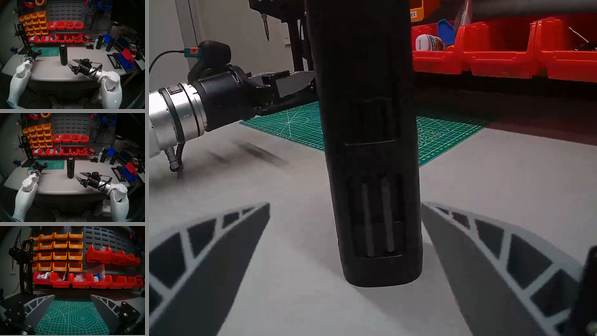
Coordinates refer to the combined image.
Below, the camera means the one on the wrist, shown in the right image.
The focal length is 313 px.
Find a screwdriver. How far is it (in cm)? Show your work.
Position in the image: (362, 72)
Edges: (320, 122), (414, 110)
Size in pixels = sqrt((414 - 320)**2 + (122 - 110)**2) = 95 px
Real size ~ 5.2 cm
Depth = focal length * real size / size in pixels = 313 * 5.2 / 95 = 17.1 cm
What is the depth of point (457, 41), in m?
0.439
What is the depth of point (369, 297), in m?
0.192
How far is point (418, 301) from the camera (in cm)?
18.3
